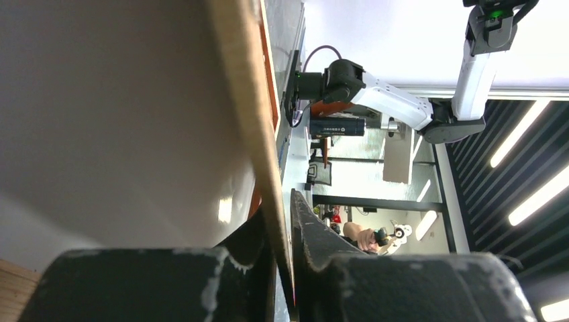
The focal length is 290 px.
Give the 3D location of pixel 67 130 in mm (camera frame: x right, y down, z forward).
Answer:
(-89, -13, 116)

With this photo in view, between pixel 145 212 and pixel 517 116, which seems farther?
pixel 517 116

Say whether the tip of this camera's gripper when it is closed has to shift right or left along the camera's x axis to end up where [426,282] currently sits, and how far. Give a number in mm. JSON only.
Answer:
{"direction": "right", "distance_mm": 17}

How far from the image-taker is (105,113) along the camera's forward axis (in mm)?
135

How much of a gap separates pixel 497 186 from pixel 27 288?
4226 millimetres

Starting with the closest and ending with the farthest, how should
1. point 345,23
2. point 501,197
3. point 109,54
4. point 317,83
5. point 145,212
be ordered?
point 109,54 < point 145,212 < point 317,83 < point 345,23 < point 501,197

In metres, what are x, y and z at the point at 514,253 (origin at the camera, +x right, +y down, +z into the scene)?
(2.452, 0.997, 3.128)

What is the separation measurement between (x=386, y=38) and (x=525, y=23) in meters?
0.350

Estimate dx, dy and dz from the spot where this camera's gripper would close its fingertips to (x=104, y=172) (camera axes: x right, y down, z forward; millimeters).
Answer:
(-85, -14, -13)

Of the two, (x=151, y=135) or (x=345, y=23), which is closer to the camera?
(x=151, y=135)

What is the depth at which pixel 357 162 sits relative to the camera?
13.690 feet

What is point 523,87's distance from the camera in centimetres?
91.5

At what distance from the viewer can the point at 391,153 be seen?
122.5cm

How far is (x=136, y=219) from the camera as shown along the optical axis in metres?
0.161

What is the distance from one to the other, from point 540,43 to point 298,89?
71.2 cm

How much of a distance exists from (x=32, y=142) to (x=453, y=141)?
765 millimetres

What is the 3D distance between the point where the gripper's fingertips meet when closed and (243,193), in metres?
0.207

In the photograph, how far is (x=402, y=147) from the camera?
46.17 inches

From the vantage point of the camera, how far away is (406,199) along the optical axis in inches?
171.72

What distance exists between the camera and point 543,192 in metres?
2.711

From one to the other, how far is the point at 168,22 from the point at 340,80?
474mm

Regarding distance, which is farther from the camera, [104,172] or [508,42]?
[508,42]

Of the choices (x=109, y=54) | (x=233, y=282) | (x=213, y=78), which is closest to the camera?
(x=233, y=282)

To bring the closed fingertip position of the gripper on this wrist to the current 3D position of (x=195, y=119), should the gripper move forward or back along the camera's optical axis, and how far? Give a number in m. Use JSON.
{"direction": "forward", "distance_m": 0.073}

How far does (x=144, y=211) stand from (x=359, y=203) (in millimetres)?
4334

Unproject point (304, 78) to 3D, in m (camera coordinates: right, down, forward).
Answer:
(0.035, -0.189, 0.653)

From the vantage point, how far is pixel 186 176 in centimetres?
21.2
